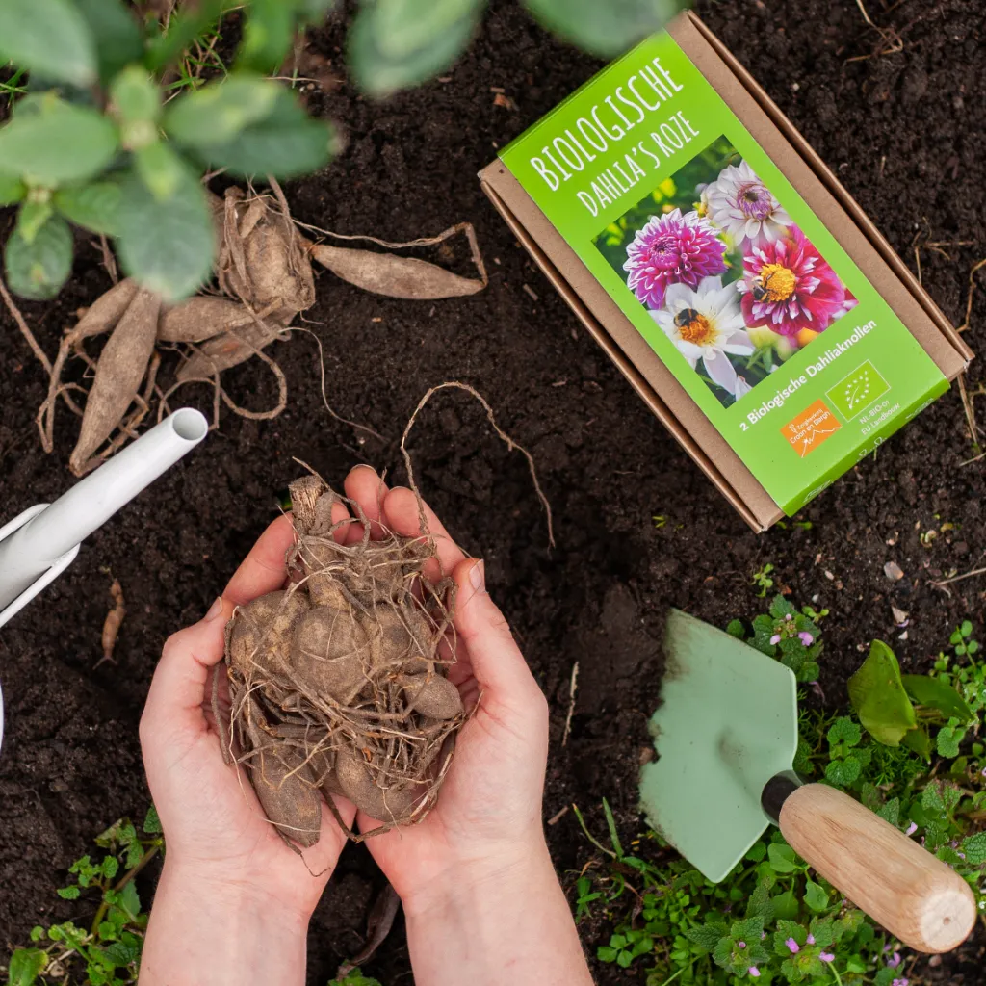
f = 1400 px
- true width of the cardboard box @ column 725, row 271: 124 millimeters
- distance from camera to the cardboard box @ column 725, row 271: 604 millimeters
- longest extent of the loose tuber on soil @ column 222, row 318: 215 millimeters
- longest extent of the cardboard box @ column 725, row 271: 201 millimeters
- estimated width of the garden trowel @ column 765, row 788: 93 millimeters
